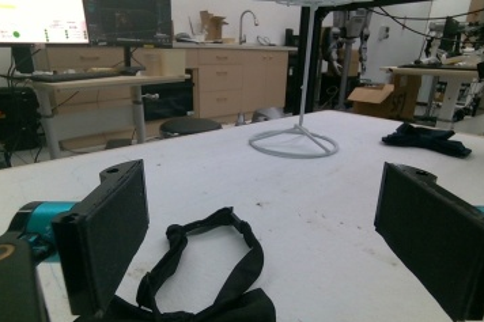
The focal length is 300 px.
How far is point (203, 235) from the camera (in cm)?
23.2
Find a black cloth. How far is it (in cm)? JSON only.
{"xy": [411, 136], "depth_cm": 46.7}
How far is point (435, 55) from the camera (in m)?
2.16
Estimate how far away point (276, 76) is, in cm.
345.7
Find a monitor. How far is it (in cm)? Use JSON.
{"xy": [131, 23], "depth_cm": 177.5}
